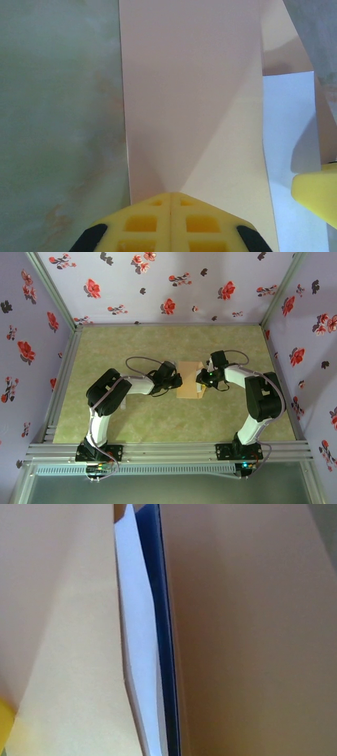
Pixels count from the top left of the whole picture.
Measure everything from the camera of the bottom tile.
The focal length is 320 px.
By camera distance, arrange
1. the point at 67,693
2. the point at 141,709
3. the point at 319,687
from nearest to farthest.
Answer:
the point at 319,687
the point at 141,709
the point at 67,693

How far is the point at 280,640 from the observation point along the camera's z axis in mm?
76

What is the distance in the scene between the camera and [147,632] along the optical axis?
3.38 inches

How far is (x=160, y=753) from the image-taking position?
89mm

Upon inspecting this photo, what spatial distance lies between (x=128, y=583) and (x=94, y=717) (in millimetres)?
55

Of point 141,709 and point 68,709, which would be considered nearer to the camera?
point 141,709

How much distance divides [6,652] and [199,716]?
0.097m

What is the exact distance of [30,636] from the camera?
0.127 meters

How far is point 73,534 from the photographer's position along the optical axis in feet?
0.343

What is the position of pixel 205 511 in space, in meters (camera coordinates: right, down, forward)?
(0.009, -0.030, 0.084)

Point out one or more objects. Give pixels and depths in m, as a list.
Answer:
- letter (137, 658): 0.092 m
- envelope (263, 618): 0.079 m

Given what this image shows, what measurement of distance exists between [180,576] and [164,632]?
1.7 cm

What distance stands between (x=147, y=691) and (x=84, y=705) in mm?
37

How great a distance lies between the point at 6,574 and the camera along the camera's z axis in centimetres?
12.6

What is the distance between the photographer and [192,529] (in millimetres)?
86

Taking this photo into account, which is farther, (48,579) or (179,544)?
(48,579)

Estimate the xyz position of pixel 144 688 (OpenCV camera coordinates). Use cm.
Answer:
(-0.7, 1.8, 9.3)

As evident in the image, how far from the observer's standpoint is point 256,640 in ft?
0.259
